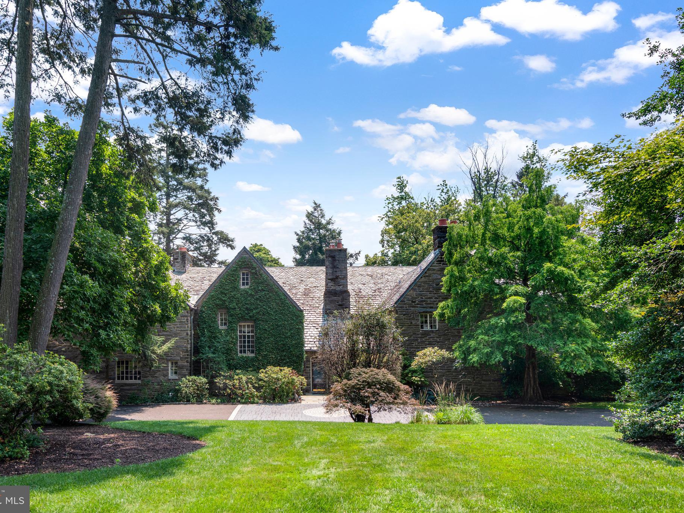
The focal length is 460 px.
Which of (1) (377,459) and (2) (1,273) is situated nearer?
(1) (377,459)

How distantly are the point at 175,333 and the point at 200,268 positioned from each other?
679 cm

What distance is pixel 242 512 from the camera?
5533 millimetres

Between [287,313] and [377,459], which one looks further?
[287,313]

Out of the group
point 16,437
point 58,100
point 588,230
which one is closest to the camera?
point 16,437

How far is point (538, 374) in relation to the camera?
888 inches

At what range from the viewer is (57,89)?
13267mm

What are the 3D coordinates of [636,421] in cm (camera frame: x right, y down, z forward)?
(600, 337, 952)

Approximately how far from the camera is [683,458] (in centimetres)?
808

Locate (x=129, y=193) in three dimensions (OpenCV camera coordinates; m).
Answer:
(-7.51, -2.23, 16.00)

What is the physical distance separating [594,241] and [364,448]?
9.03 m

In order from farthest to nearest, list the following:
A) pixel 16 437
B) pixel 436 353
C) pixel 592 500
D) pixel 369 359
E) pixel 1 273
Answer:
pixel 436 353
pixel 369 359
pixel 1 273
pixel 16 437
pixel 592 500

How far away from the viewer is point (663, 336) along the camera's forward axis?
10357 mm

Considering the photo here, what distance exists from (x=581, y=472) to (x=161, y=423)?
10.6 metres

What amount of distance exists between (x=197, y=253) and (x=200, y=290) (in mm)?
21316

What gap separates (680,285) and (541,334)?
907cm

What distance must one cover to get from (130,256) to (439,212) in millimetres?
30212

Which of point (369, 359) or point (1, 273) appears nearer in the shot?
point (1, 273)

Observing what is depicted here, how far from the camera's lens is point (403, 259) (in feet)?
129

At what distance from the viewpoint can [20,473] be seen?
6942 millimetres

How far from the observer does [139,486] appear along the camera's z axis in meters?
6.33

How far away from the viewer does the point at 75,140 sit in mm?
14552

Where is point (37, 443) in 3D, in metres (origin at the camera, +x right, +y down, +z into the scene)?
(-5.74, 3.53, 8.52)
